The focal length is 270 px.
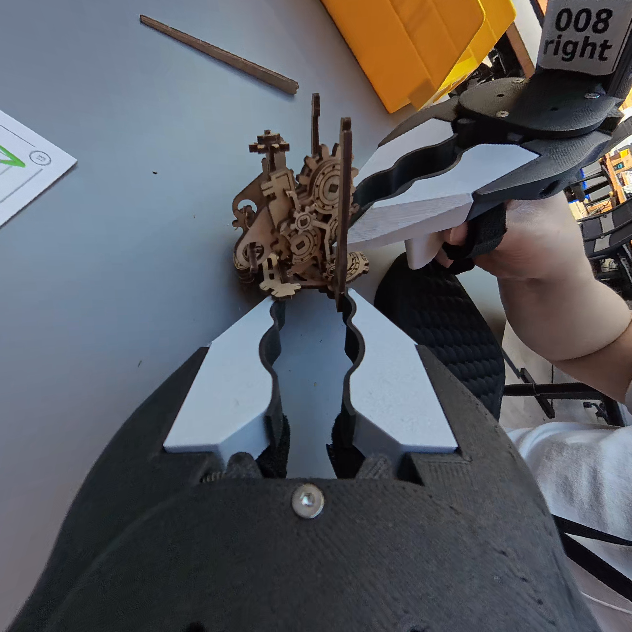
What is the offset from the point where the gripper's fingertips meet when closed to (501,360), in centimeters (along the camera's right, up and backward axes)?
(20.0, -6.2, -13.3)

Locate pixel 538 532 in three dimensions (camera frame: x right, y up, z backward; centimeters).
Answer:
(4.1, -4.0, -4.9)

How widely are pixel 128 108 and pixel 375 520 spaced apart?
0.667ft

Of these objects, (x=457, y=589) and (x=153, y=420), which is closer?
(x=457, y=589)

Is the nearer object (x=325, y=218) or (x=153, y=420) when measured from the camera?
(x=153, y=420)

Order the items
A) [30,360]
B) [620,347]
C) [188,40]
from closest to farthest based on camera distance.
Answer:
[30,360], [188,40], [620,347]

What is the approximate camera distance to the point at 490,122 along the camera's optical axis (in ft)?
0.46

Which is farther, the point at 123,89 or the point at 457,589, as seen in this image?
the point at 123,89

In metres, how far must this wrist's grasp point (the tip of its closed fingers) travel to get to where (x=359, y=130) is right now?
0.20

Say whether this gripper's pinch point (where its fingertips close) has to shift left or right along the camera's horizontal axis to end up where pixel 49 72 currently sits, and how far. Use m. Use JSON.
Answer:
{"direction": "left", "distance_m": 0.122}

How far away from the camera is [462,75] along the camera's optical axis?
0.32 meters

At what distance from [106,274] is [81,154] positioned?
5.8 cm

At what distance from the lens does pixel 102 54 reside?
5.39 inches

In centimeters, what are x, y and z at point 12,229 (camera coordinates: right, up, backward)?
(-11.9, 3.4, -10.4)

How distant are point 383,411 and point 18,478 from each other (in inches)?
4.92

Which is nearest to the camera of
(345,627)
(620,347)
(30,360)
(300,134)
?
(345,627)

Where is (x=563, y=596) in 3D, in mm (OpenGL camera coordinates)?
(39, -45, -42)

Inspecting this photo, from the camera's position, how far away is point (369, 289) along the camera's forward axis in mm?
217

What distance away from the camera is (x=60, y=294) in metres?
0.11

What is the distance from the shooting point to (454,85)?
0.33 meters

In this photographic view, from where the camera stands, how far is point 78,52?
0.429 ft

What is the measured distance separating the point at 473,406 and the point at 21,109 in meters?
0.21

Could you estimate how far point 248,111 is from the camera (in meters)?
0.18

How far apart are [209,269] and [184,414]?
9.3 centimetres

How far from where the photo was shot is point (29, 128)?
0.11 m

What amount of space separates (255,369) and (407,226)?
92mm

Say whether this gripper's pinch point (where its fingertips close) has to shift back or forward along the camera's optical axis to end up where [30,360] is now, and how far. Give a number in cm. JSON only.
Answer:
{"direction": "back", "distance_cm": 5.4}
